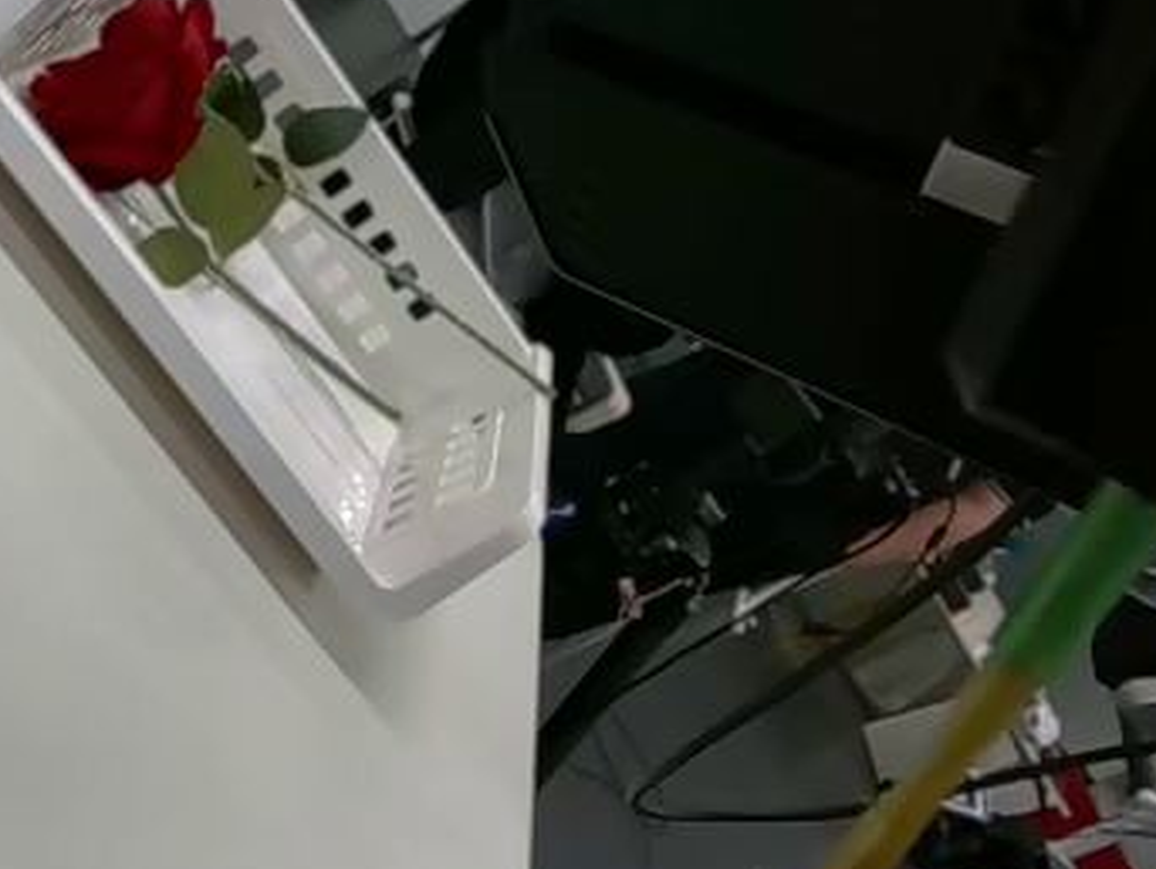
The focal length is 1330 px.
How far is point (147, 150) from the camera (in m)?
0.660
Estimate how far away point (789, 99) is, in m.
0.114
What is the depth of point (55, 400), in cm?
58.4
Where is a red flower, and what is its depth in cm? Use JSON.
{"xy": [147, 76], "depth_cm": 65.4}
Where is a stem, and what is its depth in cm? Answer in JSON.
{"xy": [373, 255], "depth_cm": 86.2}
